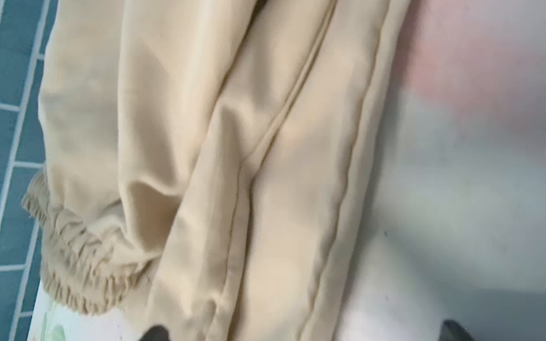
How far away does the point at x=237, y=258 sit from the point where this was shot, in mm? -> Approximately 154 mm.
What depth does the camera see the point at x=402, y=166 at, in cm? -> Estimated at 11.2 cm.
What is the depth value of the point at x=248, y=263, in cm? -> Its depth is about 15.4 cm.
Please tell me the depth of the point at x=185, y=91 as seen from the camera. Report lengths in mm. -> Close to 154 mm.
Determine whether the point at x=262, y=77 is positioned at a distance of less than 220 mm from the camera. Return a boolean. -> true
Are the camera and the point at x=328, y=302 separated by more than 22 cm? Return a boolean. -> false
